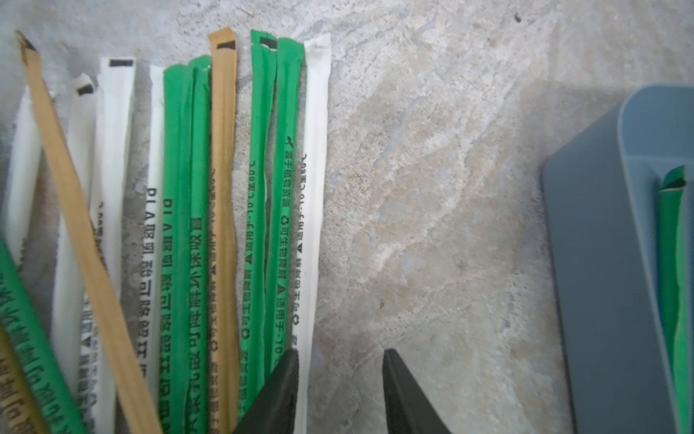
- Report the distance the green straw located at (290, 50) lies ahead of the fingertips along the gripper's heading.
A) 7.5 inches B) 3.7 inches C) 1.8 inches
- B
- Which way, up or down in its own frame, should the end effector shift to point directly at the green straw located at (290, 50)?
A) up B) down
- A
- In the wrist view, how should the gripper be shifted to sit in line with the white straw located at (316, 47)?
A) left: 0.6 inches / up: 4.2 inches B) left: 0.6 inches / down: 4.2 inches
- A
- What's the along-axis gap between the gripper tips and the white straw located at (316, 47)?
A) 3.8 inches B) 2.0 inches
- A
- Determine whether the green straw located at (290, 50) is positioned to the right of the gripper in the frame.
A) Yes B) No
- B
